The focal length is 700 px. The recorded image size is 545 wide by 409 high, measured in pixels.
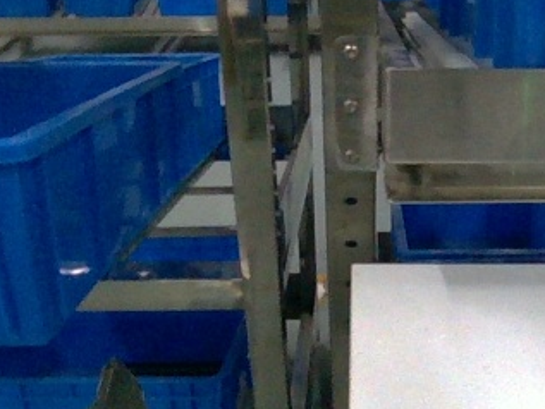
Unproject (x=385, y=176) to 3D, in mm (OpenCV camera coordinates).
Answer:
(93, -23, 564)

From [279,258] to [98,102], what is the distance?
23.0 centimetres

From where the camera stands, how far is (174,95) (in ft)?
3.238

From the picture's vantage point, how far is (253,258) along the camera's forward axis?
2.338 ft

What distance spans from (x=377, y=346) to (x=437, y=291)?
0.284 feet

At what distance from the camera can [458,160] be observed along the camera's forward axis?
20.22 inches

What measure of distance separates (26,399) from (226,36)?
2.157 ft

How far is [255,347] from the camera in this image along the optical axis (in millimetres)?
772

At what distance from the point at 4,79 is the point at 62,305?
50.2cm

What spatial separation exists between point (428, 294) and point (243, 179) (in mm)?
214

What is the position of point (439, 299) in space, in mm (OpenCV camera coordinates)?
(136, 78, 555)

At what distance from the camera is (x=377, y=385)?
18.55 inches

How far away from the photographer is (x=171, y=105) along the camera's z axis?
977 mm

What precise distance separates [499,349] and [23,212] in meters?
0.374

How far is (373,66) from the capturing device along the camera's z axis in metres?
0.630

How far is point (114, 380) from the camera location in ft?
0.345

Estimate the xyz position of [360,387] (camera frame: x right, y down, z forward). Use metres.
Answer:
(0.060, 0.127, 0.471)

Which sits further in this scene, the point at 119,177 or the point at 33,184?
the point at 119,177

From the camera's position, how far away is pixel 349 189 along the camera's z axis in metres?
0.694
